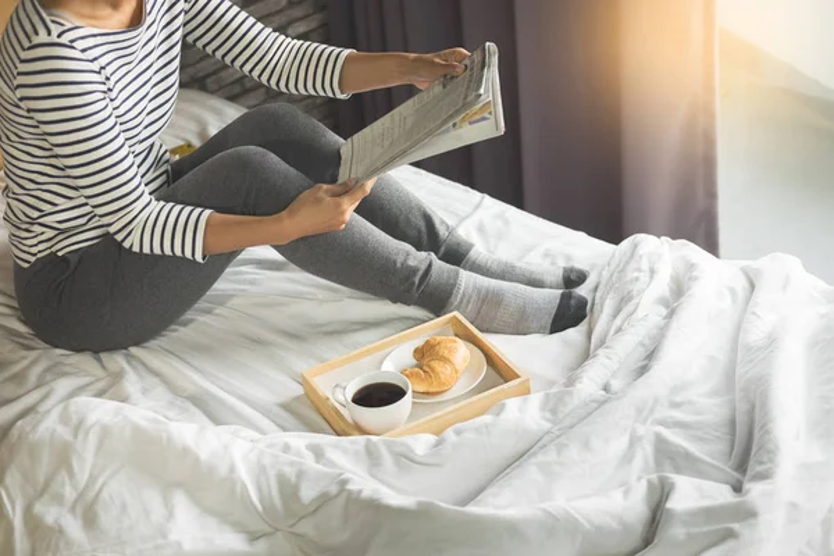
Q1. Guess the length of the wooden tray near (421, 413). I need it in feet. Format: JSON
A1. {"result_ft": 1.3}

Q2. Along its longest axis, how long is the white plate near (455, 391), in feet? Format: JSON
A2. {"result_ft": 0.6}

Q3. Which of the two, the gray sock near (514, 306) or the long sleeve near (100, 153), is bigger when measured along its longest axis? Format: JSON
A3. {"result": "long sleeve"}

